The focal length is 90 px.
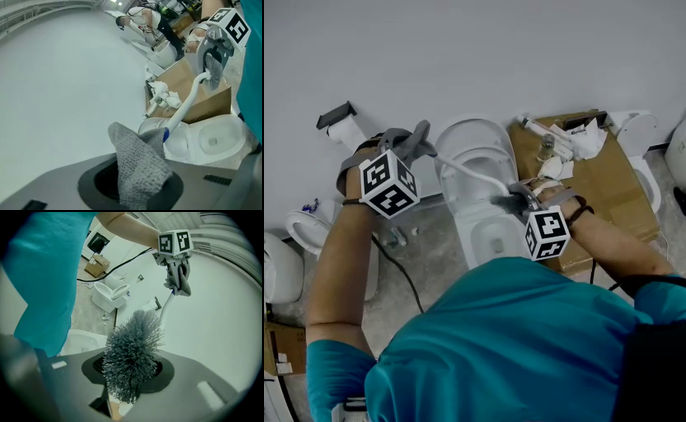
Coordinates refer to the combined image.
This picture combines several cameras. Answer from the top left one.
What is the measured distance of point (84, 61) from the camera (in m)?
0.781

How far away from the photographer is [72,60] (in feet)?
2.266

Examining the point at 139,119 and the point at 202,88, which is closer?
the point at 202,88

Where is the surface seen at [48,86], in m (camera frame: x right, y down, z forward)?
(-0.600, -0.148, 0.469)

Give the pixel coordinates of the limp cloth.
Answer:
(141, 171)

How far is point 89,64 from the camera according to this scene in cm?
80.8

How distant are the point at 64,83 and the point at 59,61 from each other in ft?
0.876

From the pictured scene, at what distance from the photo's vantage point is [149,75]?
114.5 centimetres

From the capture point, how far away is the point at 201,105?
574 mm

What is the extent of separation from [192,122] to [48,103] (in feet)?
4.113

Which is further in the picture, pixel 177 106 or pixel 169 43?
pixel 169 43

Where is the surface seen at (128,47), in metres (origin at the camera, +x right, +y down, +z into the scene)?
(-0.039, -1.179, 1.587)

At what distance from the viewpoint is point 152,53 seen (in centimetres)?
187.4

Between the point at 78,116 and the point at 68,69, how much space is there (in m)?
0.446

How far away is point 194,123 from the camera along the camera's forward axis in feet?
2.442

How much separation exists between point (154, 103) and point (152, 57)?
59.84 inches

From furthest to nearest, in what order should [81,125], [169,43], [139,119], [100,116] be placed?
[169,43] → [139,119] → [100,116] → [81,125]

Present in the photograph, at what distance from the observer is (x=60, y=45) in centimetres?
67.0
